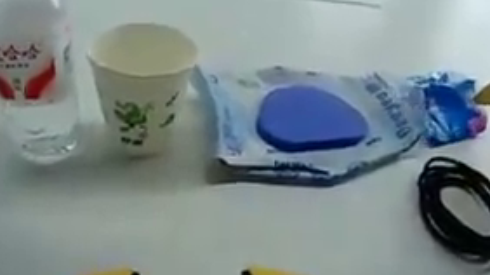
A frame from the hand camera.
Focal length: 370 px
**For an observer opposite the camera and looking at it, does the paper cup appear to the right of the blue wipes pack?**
Yes.

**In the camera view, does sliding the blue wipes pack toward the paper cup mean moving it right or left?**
Left.

